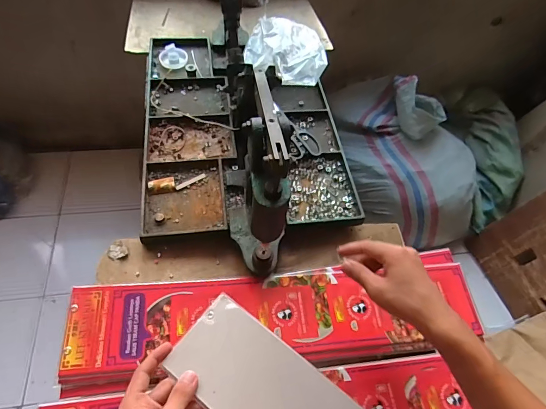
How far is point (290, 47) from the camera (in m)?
0.787
